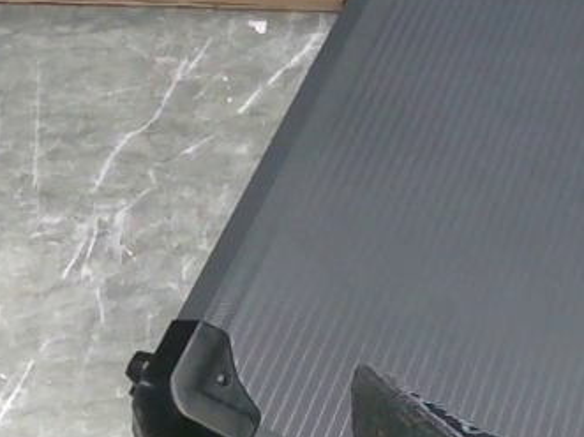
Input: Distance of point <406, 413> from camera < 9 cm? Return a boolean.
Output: false
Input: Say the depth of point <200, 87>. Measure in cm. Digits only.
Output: 47.7
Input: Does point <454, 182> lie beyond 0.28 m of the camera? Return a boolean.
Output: true
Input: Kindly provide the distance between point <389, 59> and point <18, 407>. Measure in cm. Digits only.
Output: 25.2
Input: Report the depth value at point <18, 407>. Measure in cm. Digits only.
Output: 36.5
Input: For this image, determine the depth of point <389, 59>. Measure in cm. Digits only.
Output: 38.6
